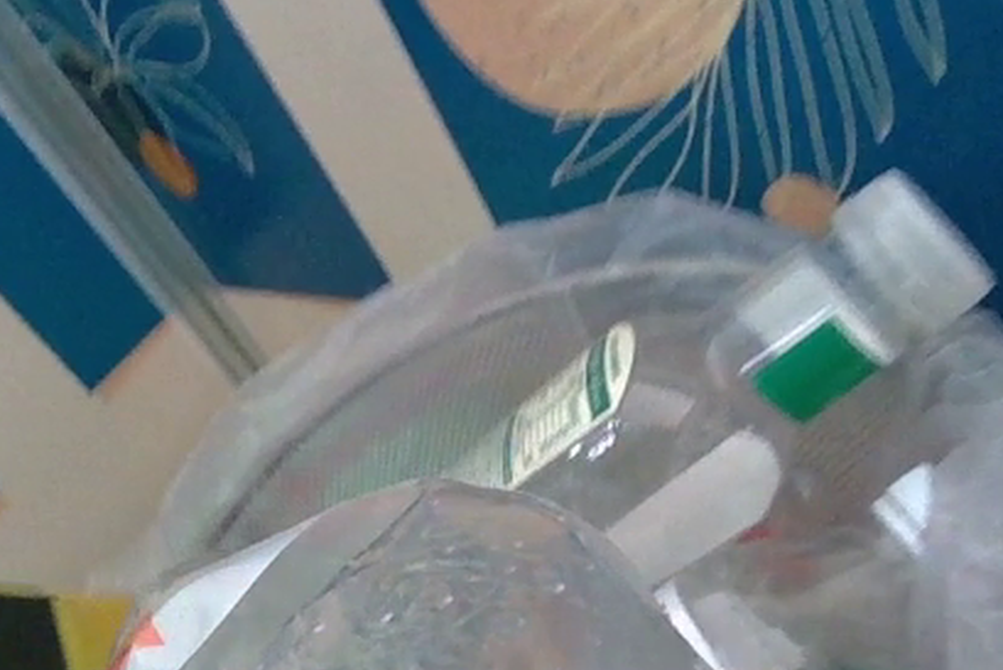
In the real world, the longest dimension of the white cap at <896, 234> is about 4.1 centimetres.
